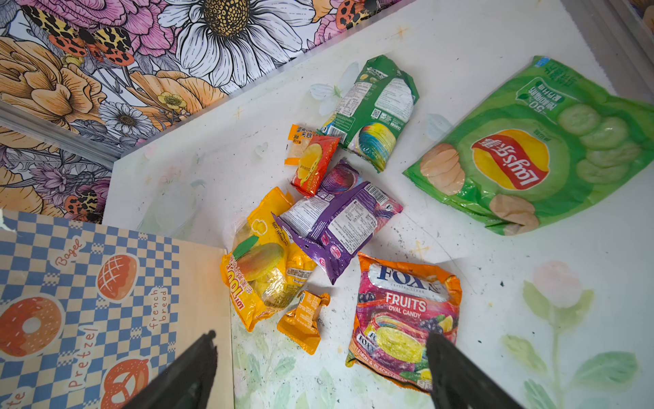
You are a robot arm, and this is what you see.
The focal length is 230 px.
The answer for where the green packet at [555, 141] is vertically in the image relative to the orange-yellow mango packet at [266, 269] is up.
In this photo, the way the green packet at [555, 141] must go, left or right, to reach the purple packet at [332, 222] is left.
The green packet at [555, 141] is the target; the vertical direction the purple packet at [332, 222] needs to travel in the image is up.
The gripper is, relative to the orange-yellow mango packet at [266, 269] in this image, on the right.
